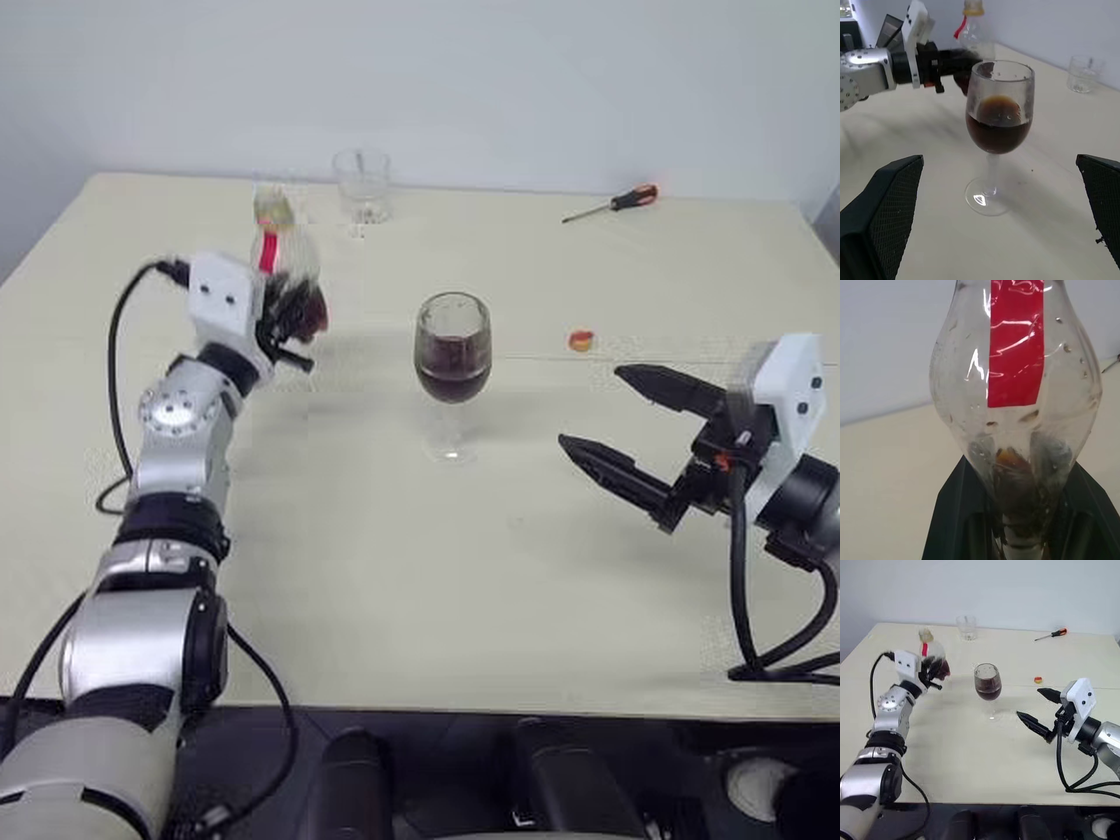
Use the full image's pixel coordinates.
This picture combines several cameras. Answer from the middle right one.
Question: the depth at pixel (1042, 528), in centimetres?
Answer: 6.7 cm

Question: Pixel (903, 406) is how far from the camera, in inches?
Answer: 19.8 in

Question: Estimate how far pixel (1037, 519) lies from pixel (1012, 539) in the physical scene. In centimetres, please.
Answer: 1.0 cm

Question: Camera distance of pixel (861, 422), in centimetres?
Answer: 51.5 cm

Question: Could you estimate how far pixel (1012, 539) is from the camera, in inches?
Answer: 2.7 in

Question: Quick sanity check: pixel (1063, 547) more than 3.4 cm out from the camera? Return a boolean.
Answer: True

